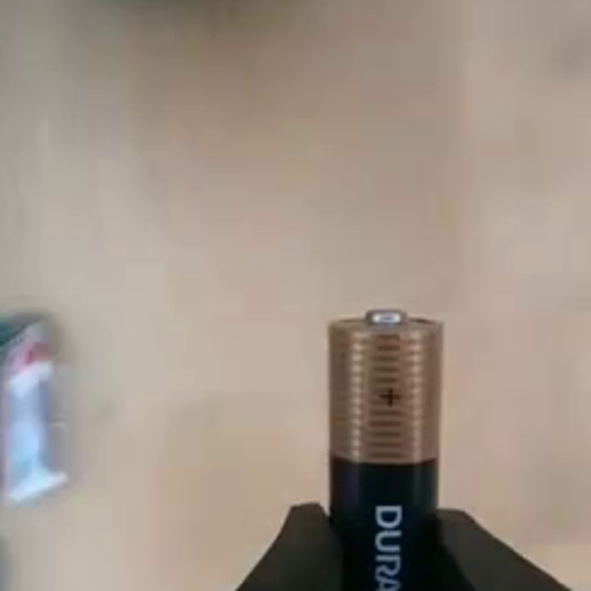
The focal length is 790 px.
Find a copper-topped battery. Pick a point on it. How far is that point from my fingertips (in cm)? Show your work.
Where the fingertips would meet: pixel (399, 545), depth ≈ 11.0 cm
Copper-topped battery: pixel (386, 342), depth ≈ 8.2 cm
Ahead = object depth - fingertip depth = 8.2 - 11.0 = -2.8 cm
Right of the fingertips ≈ -0.4 cm
Down from the fingertips ≈ -2.6 cm
Straight-line distance = √(ahead² + right² + down²) = √((-2.8)² + (-0.4)² + (-2.6)²) = 3.8 cm
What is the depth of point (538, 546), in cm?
22.2
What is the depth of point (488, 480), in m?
0.22
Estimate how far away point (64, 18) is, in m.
0.23
